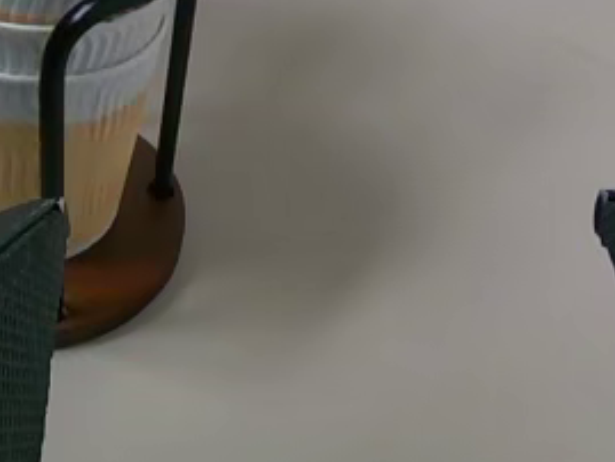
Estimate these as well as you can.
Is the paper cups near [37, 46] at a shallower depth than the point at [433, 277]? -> yes
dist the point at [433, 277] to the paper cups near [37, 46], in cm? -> Around 16.5 cm, point to point.
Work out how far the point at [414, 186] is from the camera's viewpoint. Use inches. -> 13.9 in or so.
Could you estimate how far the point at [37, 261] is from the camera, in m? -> Looks like 0.094 m.
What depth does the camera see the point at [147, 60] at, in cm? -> It's roughly 25.0 cm from the lens.
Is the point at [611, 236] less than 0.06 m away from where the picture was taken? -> no
